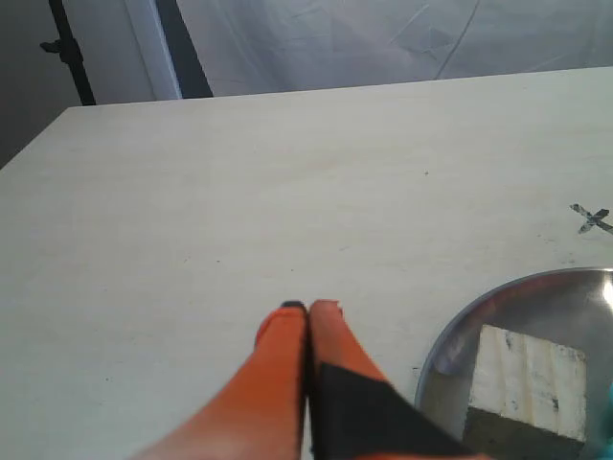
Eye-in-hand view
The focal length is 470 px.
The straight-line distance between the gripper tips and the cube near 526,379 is 15.4cm.
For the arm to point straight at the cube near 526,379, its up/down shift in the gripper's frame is 8.2cm down.
